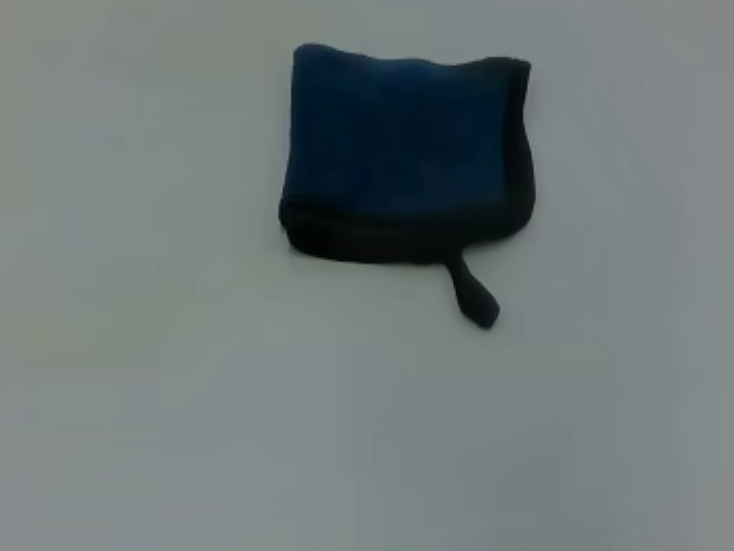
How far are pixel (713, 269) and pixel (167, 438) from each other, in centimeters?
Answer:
24.3 centimeters
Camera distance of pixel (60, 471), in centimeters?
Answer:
50.2 centimeters
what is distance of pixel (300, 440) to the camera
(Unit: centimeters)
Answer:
51.0 centimeters
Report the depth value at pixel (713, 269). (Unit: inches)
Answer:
22.1 inches
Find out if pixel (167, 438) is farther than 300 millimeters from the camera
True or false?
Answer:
True
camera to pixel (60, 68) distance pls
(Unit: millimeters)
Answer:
632 millimeters
